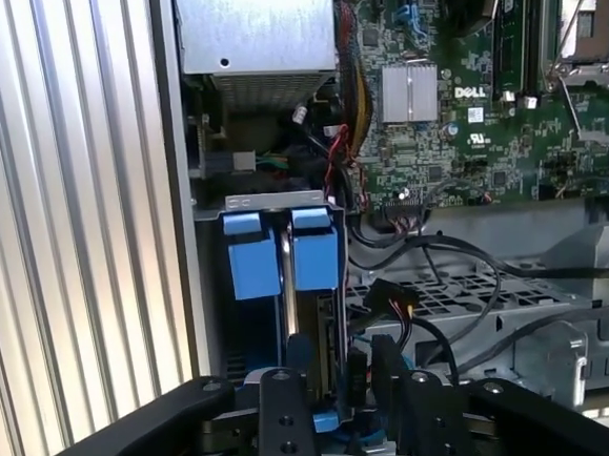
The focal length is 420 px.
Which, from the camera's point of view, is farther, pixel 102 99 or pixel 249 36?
pixel 102 99

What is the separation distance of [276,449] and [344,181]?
0.194 metres

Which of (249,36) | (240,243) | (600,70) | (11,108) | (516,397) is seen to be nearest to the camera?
(516,397)

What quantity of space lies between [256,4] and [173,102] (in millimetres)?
51

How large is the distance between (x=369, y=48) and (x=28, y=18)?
251 millimetres

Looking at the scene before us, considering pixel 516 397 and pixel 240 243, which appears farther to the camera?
pixel 240 243

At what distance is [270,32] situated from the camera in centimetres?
16.8

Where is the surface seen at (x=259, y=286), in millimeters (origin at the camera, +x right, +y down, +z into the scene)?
(-21, 27, 194)

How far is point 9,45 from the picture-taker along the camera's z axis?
30.4cm

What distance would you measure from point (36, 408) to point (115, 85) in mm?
275

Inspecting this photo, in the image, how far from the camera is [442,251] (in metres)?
0.364

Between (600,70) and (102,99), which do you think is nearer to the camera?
(102,99)

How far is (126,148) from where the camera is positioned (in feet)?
1.073

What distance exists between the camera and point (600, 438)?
3.36 inches

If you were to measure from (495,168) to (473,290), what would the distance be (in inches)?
4.20

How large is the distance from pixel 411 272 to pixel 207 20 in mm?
268

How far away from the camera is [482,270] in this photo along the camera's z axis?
36.7cm

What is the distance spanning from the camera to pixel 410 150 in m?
0.334

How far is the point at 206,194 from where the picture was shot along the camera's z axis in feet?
0.653

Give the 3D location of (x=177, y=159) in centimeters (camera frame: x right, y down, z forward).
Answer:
(-5.1, -2.8, 16.7)

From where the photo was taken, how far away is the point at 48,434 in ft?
1.162

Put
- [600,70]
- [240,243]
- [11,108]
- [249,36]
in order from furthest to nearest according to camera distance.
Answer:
[600,70] > [11,108] > [240,243] > [249,36]

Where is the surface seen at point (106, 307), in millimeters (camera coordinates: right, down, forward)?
(-164, 66, 345)
